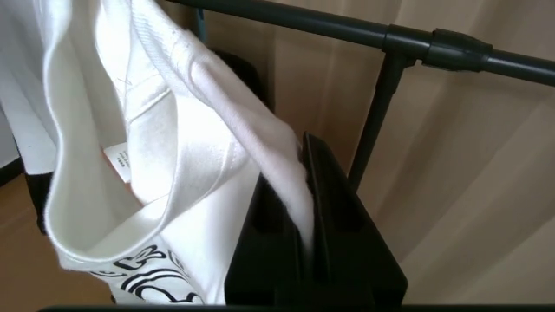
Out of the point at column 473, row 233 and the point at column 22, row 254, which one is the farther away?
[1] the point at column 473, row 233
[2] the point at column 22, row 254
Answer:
[2]
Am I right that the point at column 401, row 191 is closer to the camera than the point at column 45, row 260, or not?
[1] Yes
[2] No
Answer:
[1]
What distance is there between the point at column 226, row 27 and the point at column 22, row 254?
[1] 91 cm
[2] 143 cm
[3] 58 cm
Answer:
[2]
